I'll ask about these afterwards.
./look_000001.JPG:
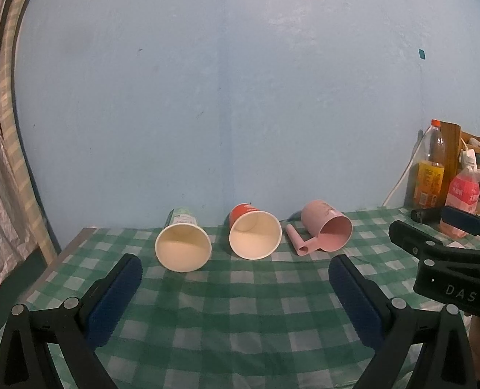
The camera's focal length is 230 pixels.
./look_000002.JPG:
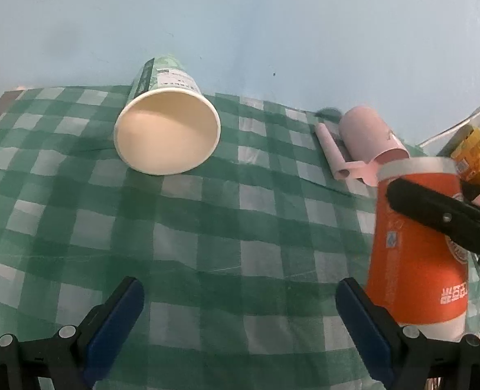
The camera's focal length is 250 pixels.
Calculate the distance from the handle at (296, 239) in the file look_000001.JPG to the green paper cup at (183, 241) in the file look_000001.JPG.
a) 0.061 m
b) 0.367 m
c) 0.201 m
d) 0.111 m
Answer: c
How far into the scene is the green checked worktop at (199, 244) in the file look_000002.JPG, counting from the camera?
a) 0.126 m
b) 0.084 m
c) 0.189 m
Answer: c
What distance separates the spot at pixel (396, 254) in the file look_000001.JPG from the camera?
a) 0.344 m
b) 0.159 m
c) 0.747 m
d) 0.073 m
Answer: a
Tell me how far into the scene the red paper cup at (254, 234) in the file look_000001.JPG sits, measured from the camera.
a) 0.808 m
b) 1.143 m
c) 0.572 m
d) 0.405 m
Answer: d
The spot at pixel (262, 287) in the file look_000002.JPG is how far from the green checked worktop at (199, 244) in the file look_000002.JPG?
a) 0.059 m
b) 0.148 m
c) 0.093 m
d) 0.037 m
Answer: a
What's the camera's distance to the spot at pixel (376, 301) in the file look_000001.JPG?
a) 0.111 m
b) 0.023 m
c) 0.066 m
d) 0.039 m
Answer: c
